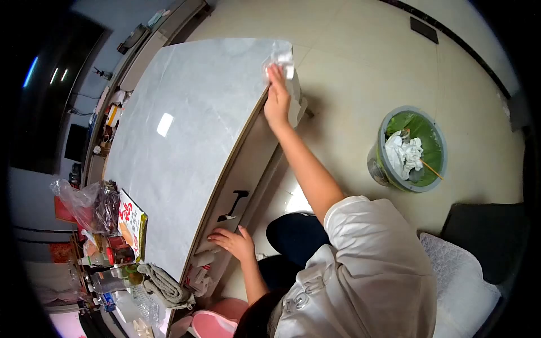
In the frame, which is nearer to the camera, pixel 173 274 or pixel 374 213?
pixel 374 213

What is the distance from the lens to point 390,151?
1.504 ft

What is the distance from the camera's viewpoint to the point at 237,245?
449 millimetres

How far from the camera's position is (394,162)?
47.7cm

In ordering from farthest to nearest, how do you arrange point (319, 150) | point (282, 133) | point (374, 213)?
point (319, 150) → point (282, 133) → point (374, 213)

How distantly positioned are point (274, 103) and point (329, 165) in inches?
20.10

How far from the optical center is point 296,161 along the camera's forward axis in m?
0.35

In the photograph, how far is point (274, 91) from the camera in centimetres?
32.6

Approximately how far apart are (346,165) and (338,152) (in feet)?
0.23

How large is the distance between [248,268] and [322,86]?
2.710 ft

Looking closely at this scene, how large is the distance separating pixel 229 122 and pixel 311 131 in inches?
20.98

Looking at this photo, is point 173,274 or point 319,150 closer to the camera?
point 173,274

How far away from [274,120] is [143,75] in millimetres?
777

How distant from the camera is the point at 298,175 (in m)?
0.35

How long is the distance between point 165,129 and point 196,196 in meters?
0.24

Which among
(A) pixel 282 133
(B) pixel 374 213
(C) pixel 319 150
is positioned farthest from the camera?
(C) pixel 319 150

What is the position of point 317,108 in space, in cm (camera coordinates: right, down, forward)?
(21.9, -33.1, 77.3)

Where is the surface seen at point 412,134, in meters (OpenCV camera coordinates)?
(0.520, -0.156, 0.472)

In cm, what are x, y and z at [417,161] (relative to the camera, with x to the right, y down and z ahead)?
(49.2, -5.2, 42.9)

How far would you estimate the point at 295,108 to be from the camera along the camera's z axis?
482 mm

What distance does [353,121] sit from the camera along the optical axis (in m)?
0.70

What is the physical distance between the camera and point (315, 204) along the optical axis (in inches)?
13.80
